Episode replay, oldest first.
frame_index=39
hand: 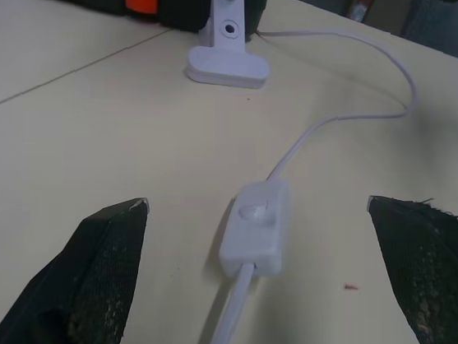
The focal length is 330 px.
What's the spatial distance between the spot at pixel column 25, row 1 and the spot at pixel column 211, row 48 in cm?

About 18.8 cm

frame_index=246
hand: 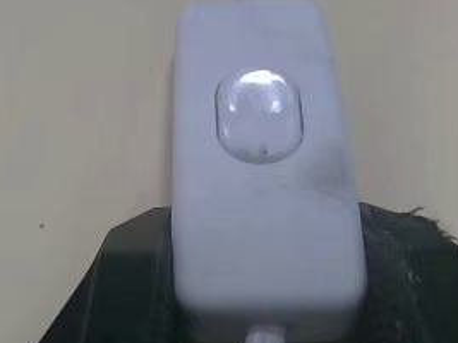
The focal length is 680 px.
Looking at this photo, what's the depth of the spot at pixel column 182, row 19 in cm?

About 10.0 cm

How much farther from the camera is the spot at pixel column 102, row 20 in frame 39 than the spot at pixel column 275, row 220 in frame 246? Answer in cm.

23.6 cm

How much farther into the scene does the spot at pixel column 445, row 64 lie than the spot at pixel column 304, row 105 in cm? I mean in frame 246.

About 3.1 cm

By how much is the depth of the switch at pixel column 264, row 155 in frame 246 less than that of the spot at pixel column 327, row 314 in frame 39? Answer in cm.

5.9 cm

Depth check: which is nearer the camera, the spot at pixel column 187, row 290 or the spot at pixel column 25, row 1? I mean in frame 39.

The spot at pixel column 187, row 290

